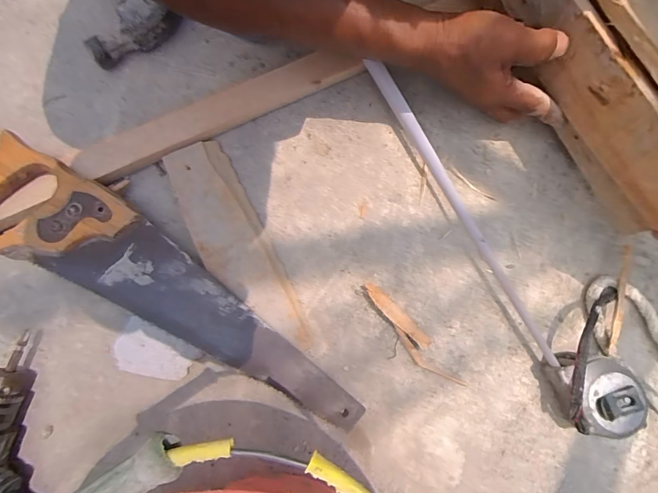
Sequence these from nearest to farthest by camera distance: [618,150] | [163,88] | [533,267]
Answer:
[618,150]
[533,267]
[163,88]

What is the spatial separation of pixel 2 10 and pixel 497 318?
61.7 centimetres

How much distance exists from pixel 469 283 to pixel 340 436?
7.11 inches

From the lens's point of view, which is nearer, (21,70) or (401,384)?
(401,384)

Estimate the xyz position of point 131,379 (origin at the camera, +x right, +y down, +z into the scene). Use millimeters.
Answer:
(-177, 119, 328)

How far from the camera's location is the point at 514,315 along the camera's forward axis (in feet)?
1.120

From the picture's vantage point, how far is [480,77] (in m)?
0.289

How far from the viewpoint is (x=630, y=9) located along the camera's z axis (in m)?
0.256

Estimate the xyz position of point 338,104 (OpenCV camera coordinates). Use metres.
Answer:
(0.010, -0.148, 0.385)

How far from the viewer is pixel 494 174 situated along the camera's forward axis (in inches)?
14.56

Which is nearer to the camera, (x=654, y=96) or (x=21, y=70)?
(x=654, y=96)

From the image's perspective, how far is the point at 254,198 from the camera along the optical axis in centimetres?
36.1

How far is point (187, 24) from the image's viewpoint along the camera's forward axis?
1.324ft

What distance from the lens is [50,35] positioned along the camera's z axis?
0.401m

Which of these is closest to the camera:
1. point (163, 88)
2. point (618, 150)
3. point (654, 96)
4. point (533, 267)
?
point (654, 96)

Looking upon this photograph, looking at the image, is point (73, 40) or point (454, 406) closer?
point (454, 406)

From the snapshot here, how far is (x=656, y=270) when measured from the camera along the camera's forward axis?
0.351 meters

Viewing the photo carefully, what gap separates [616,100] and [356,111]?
219 millimetres

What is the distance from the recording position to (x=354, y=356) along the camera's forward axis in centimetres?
33.2

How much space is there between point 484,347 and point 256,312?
0.210 m

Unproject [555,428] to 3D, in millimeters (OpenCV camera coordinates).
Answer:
(198, 159, 321)

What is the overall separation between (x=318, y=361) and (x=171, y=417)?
0.456ft

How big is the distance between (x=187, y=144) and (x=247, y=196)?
79mm
